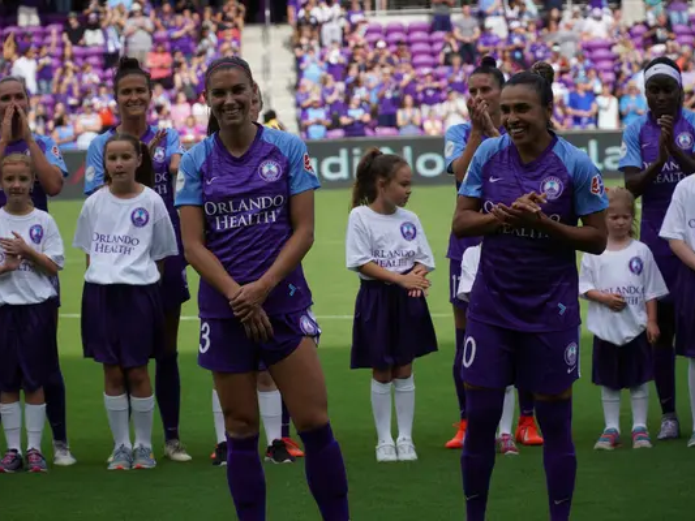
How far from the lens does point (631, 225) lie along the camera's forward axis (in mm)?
15180

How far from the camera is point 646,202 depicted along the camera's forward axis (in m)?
15.4

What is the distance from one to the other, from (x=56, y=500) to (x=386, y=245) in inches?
106

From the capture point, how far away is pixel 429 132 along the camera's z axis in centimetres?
4879

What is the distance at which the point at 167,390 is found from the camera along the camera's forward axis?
48.5 ft

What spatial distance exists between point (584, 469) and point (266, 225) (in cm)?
369

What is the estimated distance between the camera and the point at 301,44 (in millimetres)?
55781

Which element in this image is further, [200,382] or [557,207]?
[200,382]

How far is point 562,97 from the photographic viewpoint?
50495 millimetres

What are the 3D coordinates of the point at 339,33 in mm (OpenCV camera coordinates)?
(-166, -4829, 54819)

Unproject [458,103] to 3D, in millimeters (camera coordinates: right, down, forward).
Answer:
(2129, -3018, 49613)

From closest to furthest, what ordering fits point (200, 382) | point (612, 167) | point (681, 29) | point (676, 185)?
point (676, 185) < point (200, 382) < point (612, 167) < point (681, 29)

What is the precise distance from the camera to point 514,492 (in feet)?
42.0

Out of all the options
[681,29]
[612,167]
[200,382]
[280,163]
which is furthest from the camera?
[681,29]

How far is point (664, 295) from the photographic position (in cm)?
1495

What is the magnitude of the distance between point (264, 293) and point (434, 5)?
155 ft

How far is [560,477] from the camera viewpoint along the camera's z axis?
1082 cm

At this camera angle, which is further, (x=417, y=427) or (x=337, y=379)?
(x=337, y=379)

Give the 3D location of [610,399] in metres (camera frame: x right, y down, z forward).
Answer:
(1.51, 0.80, 14.80)

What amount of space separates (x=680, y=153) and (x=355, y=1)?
138 feet

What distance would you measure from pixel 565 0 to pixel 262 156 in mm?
48913

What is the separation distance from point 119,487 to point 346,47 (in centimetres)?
4240

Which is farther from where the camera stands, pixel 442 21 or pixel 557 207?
pixel 442 21
